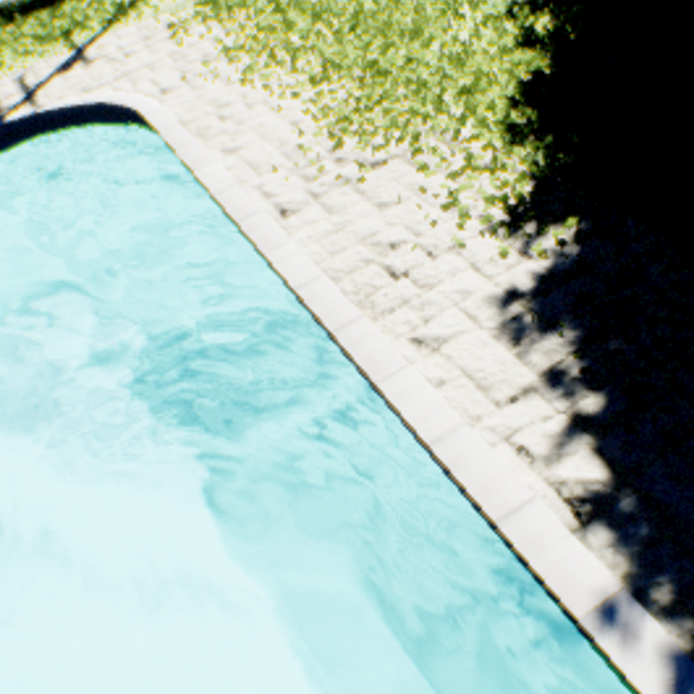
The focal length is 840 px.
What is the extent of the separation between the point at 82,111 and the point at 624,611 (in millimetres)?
11874

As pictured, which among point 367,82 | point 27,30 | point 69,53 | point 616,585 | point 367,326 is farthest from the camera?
point 27,30

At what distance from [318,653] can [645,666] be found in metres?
4.21

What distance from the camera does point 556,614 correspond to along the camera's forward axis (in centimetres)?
500

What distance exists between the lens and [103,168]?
1424cm

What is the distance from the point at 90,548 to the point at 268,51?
758cm

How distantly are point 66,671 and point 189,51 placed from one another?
31.6 feet

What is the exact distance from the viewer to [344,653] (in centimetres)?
759

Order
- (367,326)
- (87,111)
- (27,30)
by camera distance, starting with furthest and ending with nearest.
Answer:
(27,30), (87,111), (367,326)

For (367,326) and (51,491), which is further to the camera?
(51,491)

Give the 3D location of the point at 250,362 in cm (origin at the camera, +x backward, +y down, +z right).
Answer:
(-1183, 22, -126)

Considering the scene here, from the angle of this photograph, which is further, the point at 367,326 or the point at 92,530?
the point at 92,530

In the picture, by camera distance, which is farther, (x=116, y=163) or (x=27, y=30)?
(x=27, y=30)

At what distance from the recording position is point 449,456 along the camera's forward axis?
5.51 meters

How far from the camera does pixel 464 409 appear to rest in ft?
19.2

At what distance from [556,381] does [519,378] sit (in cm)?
27

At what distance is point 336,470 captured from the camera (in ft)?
31.2

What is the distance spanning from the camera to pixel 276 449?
1017 centimetres

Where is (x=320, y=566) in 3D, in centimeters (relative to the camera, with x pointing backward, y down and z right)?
(-848, 220, -21)

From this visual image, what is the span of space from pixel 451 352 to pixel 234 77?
764cm

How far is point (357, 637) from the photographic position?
766 centimetres

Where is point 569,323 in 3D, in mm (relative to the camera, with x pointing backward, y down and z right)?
(-6171, -179, 1705)

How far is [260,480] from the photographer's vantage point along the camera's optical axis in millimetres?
9821
